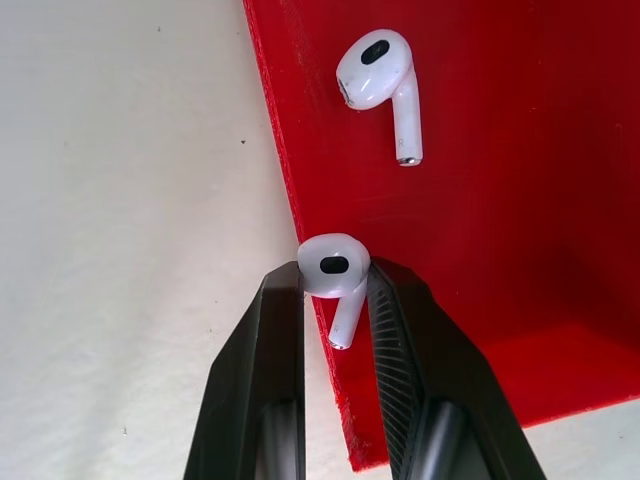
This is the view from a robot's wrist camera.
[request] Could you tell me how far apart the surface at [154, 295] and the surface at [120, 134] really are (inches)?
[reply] ~2.1 inches
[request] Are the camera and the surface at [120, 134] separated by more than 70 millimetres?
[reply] yes
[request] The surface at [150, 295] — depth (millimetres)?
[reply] ~130 millimetres
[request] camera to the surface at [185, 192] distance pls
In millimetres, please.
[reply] ~129 millimetres
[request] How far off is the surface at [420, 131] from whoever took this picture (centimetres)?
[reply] ~11.4 centimetres
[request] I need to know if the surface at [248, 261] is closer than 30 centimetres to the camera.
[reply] yes
